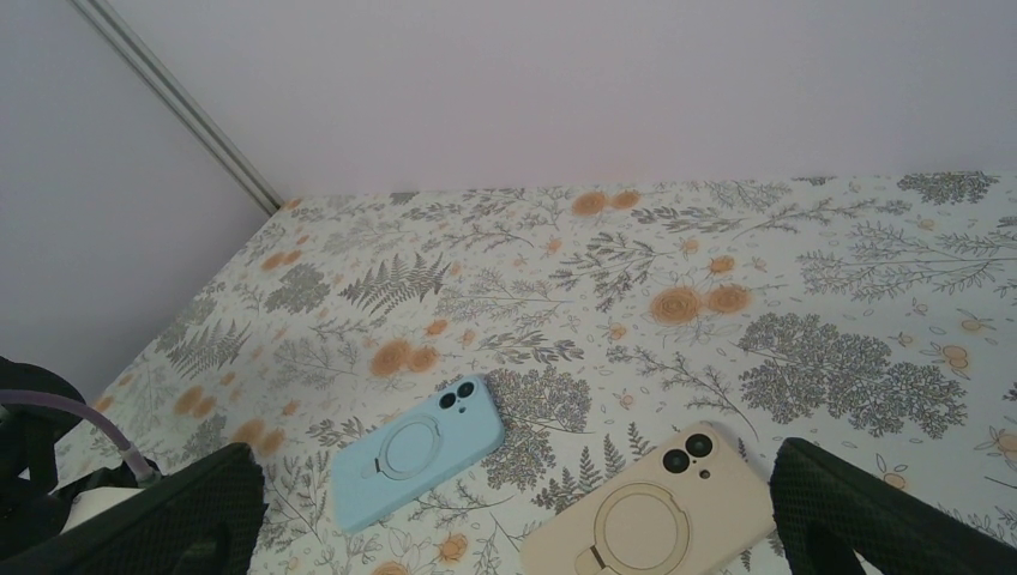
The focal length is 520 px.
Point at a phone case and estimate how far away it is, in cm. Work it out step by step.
Location: (425, 446)
Opposite edges: (334, 500), (495, 404)
Size in the image = sqrt((495 - 334)^2 + (500 - 404)^2) = 187 px
Real size: about 15.1 cm
Depth = focal length * real size / size in the image = 520 * 15.1 / 187 = 42.0 cm
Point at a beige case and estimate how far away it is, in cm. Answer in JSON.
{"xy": [666, 524], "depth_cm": 30.4}
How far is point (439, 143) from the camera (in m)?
0.642
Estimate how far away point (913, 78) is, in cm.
36.9
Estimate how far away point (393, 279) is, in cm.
61.2
